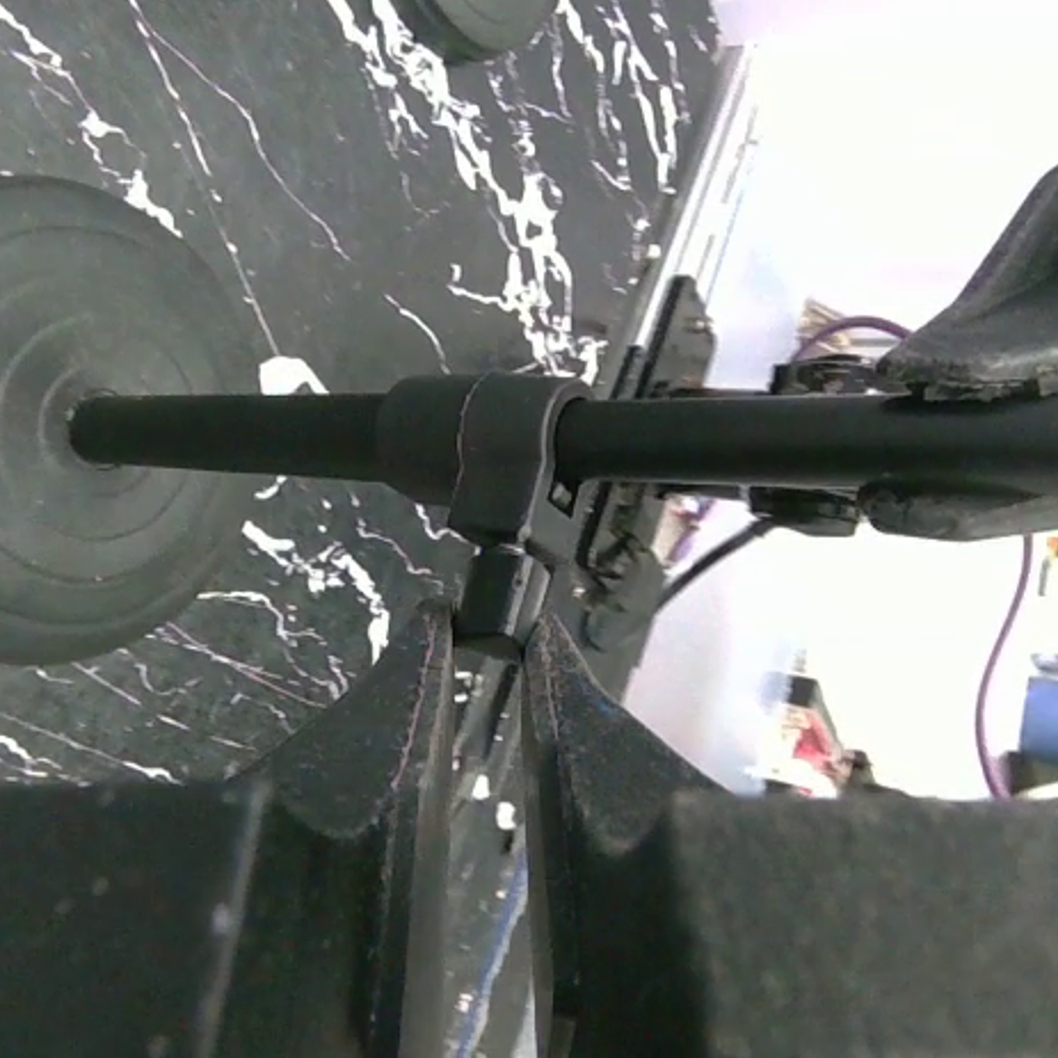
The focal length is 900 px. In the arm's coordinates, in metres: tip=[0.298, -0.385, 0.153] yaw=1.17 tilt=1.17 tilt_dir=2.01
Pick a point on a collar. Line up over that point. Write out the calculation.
Collar: at (499, 446)
Spot straight below the gripper: (43, 554)
Offset right in the image ≈ -0.014 m (measured in the arm's xy plane; from this camera angle, the point appears right of the landing spot)
Offset up in the image ≈ 0.030 m
Image right, in the arm's axes = (cos(yaw), sin(yaw)) = (cos(1.17), sin(1.17)) = (0.390, 0.921)
Image up, in the arm's axes = (-sin(yaw), cos(yaw)) = (-0.921, 0.390)
Move = offset right · image right + offset up · image up = -0.014 · (0.390, 0.921) + 0.030 · (-0.921, 0.390) = (-0.033, -0.001) m
Target = tip + move = (0.298, -0.385) + (-0.033, -0.001) = (0.265, -0.386) m
Length of the move = √((-0.033)² + (-0.001)²) = 0.033 m
Lined up before moving (within 0.02 m)? 0.033 ≥ 0.02, so no
